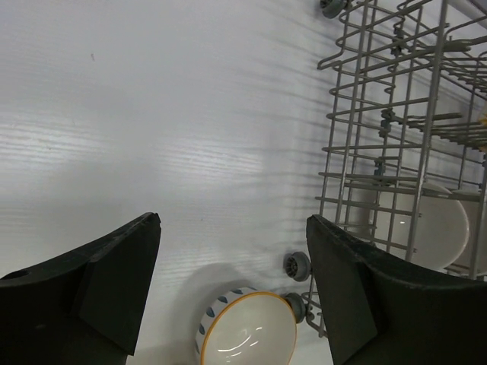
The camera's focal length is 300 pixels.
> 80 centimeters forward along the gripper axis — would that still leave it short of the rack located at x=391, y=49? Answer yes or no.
No.
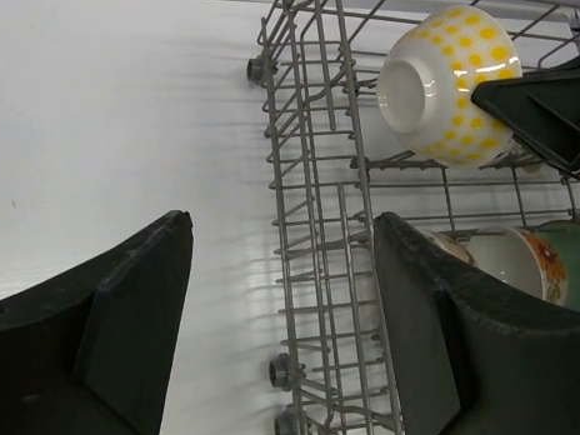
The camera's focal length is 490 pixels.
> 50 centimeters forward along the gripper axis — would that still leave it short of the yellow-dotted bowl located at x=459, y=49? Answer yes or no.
No.
